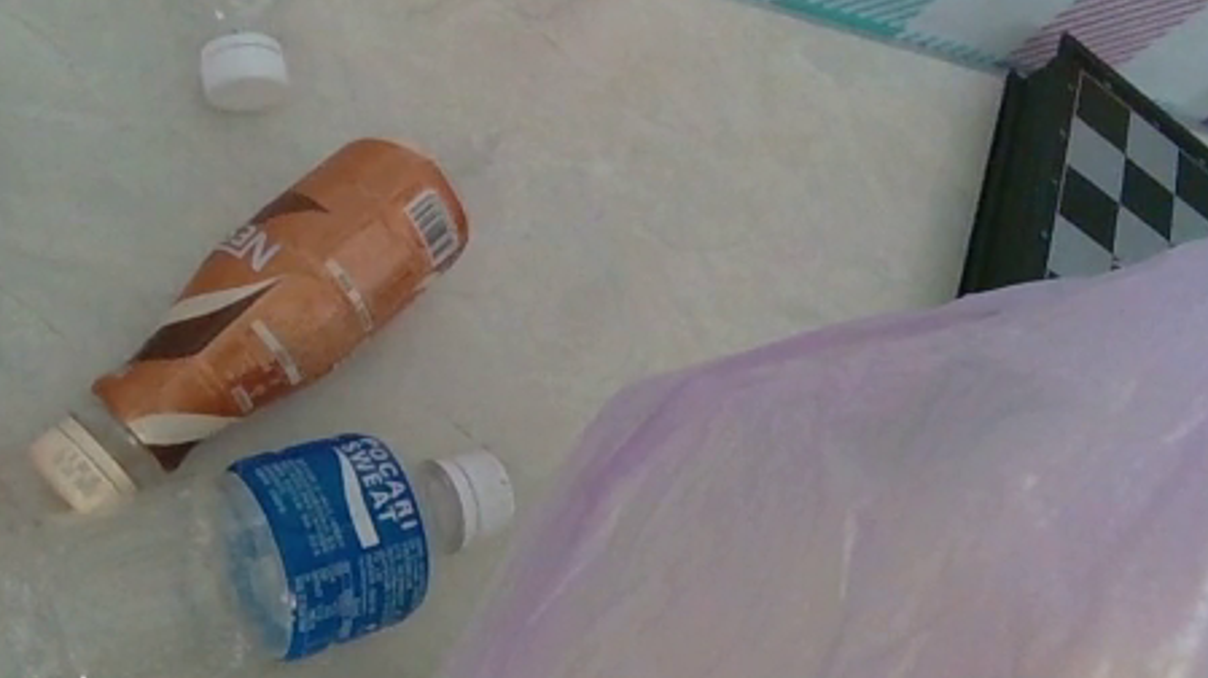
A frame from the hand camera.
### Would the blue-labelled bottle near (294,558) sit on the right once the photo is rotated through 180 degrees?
Yes

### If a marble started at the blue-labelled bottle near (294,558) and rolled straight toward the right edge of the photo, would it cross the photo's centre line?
Yes

